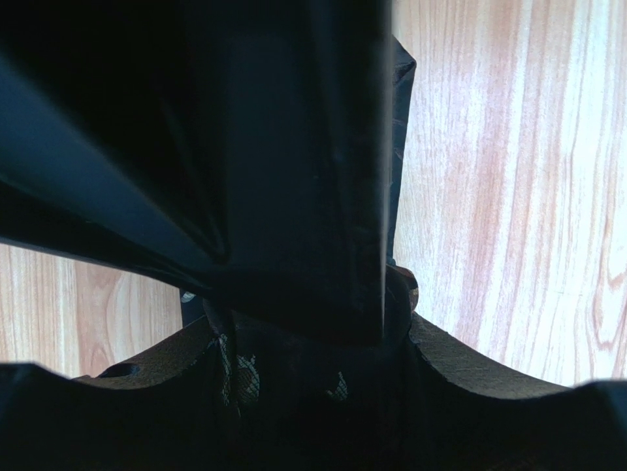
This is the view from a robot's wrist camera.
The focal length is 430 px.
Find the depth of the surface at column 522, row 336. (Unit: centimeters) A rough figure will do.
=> Around 16 cm.
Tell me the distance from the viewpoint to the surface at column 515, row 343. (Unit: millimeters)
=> Around 156 mm.
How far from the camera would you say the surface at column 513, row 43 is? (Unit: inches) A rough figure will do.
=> Around 5 in.
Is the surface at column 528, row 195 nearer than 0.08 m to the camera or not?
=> Nope.
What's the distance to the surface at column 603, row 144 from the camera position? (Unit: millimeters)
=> Around 143 mm.
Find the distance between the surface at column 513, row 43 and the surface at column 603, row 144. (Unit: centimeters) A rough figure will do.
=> Around 5 cm.
